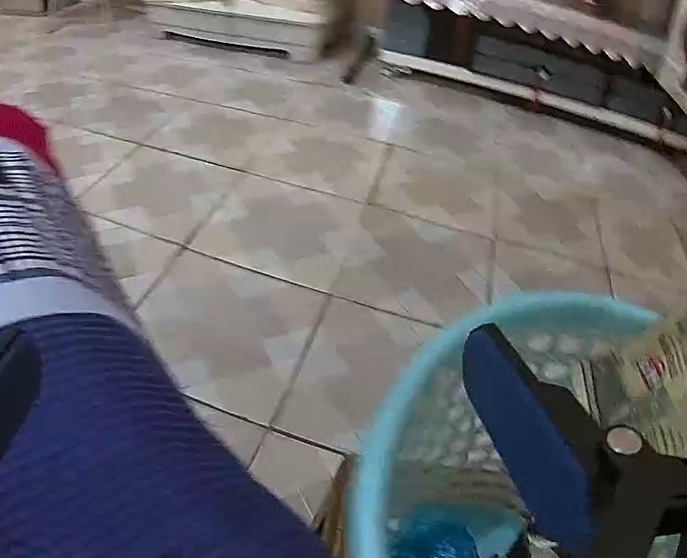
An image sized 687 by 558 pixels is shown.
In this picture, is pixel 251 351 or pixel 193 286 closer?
pixel 251 351

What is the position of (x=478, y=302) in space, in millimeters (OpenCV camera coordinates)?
(266, 51, 999)

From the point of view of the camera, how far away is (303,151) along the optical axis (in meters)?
1.301

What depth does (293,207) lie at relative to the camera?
1.126m

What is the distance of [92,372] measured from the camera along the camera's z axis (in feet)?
0.640

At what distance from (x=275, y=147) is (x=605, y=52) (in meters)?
1.184

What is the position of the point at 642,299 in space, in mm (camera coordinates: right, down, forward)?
(697, 77, 1067)

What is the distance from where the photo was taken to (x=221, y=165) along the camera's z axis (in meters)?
1.205

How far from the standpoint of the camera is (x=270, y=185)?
117.4cm

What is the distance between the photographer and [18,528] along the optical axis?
5.51 inches

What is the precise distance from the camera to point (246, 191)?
1.149m

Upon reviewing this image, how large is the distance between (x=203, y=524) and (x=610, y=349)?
0.240 m

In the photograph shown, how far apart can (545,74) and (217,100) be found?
1.122m

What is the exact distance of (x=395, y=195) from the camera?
122.3 centimetres

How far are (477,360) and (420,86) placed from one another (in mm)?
1782

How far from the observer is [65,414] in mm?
176

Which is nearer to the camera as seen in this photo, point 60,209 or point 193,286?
point 60,209

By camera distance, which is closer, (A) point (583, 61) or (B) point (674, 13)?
(B) point (674, 13)

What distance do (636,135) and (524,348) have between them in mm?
1874

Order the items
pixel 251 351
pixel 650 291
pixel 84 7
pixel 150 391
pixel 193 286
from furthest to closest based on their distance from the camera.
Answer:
pixel 84 7 > pixel 650 291 > pixel 193 286 > pixel 251 351 > pixel 150 391

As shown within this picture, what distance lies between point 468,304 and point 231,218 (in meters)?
0.515

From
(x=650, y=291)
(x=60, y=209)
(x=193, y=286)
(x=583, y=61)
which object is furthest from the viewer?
(x=583, y=61)

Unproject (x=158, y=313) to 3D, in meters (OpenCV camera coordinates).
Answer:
(-0.312, 0.066, 0.851)
